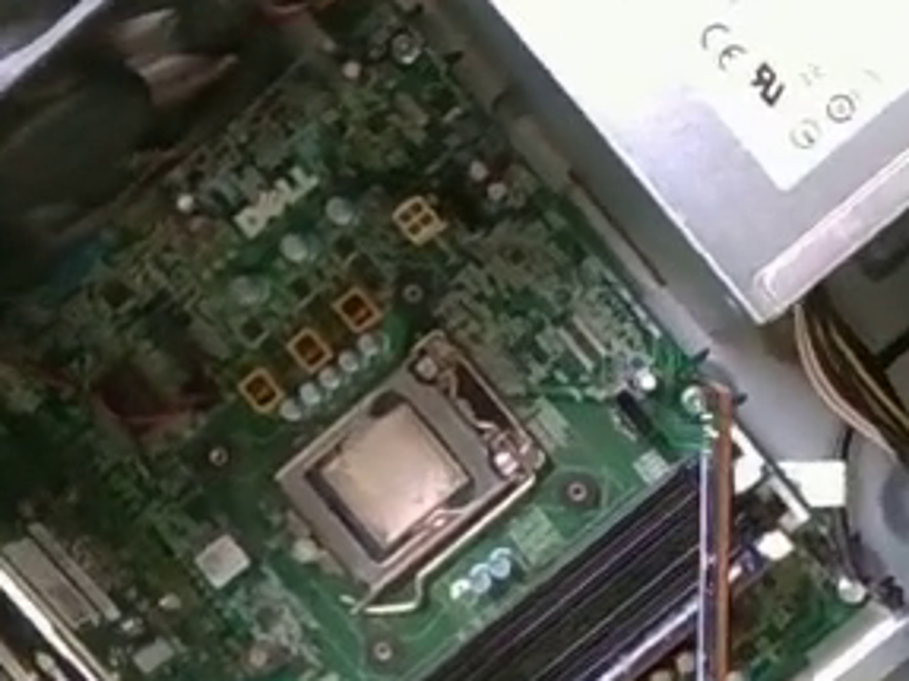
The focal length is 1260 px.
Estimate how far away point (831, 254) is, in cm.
22.3
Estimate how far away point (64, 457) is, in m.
0.36
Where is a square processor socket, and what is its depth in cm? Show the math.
Pixel: (432, 454)
Edges: (327, 546), (495, 396)
Span in the image = sqrt((495 - 327)^2 + (546 - 396)^2) = 225 px
Physical span ≈ 6.6 cm
Depth = focal length * physical span / span in the image = 1260 * 6.6 / 225 = 37.0 cm
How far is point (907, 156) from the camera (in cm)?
22.1
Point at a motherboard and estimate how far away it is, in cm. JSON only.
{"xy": [299, 498], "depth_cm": 36.6}
